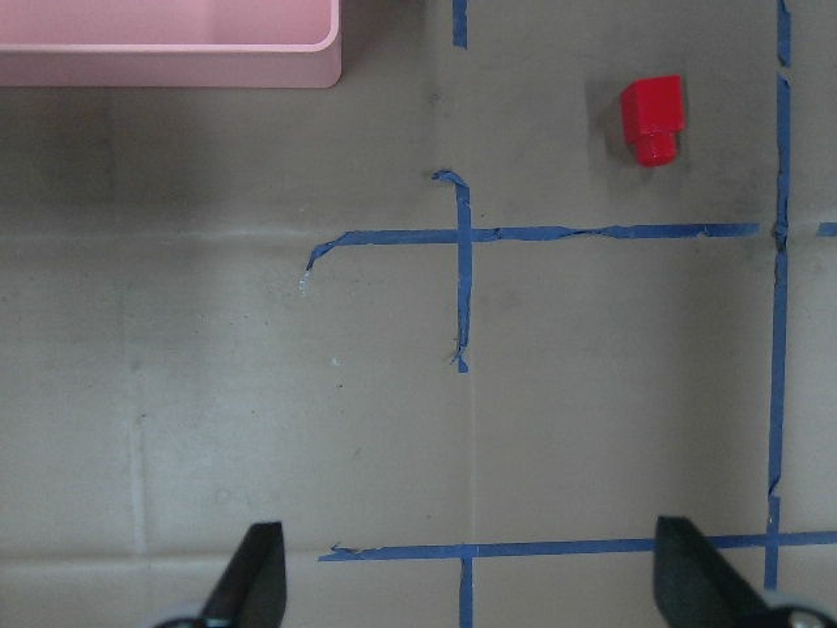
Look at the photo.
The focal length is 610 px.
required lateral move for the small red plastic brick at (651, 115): Right
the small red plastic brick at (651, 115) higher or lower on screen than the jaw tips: Higher
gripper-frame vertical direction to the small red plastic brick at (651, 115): Up
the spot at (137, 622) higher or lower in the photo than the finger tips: Lower
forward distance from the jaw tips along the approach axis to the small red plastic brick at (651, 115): 0.274m
